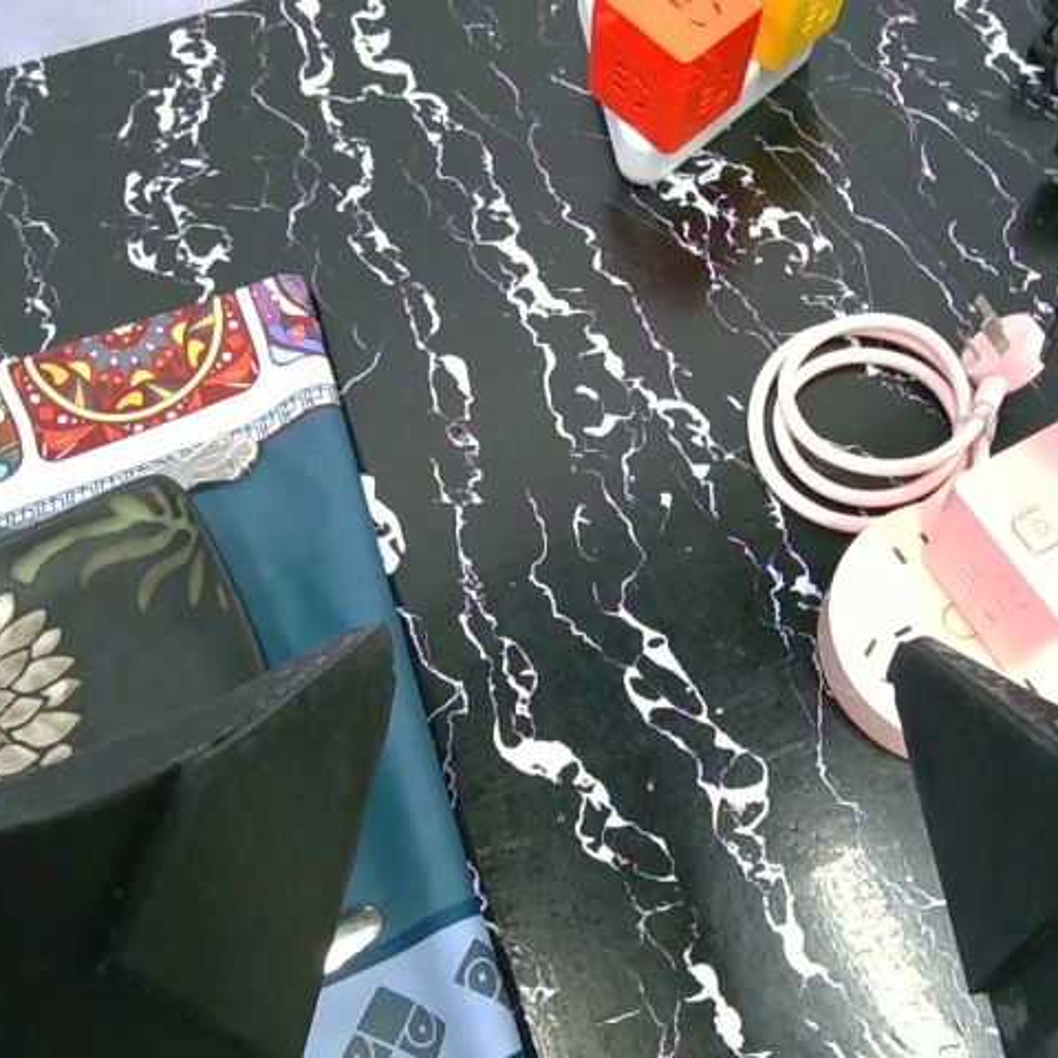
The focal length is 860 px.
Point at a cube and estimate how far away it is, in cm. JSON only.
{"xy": [668, 60], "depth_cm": 38.1}
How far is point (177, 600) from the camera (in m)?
0.346
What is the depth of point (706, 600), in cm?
35.7
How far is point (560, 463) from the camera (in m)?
0.387
